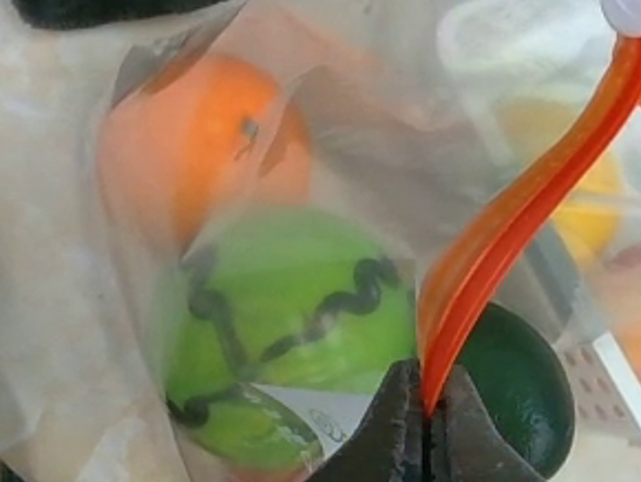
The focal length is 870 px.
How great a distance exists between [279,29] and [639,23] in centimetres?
28.4

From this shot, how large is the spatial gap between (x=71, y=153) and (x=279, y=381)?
0.579ft

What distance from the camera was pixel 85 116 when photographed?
0.38 metres

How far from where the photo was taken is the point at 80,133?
381mm

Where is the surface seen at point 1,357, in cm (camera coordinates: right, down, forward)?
(-12.4, 4.6, 35.5)

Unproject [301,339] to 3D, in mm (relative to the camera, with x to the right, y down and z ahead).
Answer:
(-5, 28, 249)

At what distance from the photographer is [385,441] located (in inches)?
4.14

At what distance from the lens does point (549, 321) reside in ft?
1.16

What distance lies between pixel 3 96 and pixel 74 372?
0.385 feet

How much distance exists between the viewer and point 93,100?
385mm

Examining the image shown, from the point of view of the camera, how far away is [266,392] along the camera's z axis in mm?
248

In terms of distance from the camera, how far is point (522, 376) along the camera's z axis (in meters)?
0.26

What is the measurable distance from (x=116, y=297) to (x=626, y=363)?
0.697ft

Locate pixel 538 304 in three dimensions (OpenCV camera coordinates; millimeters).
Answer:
(91, 26, 353)

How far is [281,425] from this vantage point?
0.815 feet

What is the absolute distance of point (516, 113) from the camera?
389mm
